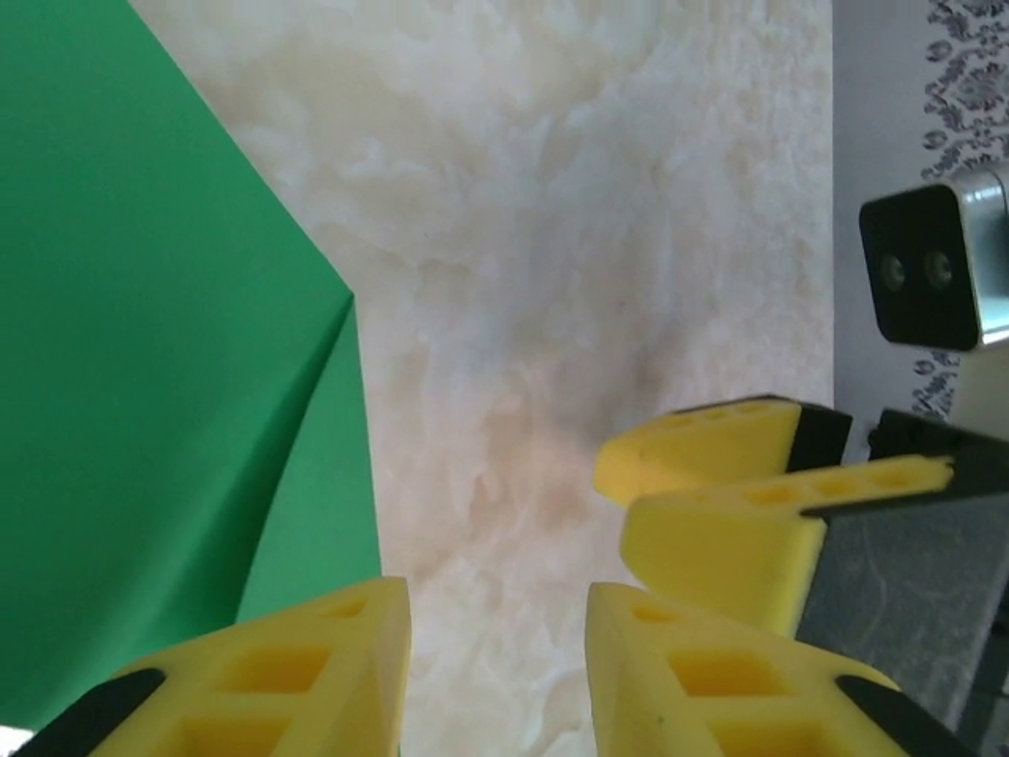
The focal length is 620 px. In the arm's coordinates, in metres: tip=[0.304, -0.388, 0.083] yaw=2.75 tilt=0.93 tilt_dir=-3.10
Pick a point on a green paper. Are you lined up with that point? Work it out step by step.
Green paper: pixel (186, 472)
Going straight down, the gripper lands at: (268, 517)
Error right in the image ≈ -0.016 m
Error up in the image ≈ 0.013 m
Image right, in the arm's axes = (cos(yaw), sin(yaw)) = (cos(2.75), sin(2.75)) = (-0.924, 0.382)
Image up, in the arm's axes = (-sin(yaw), cos(yaw)) = (-0.382, -0.924)
Move = error right * image right + error up * image up = -0.016 * (-0.924, 0.382) + 0.013 * (-0.382, -0.924) = (0.010, -0.018) m
New position = tip + move = (0.304, -0.388) + (0.010, -0.018) = (0.314, -0.406) m
Length of the move = sqrt(0.010^2 + (-0.018)^2) = 0.021 m
Lined up (within 0.02 m)? 0.021 >= 0.02, so no
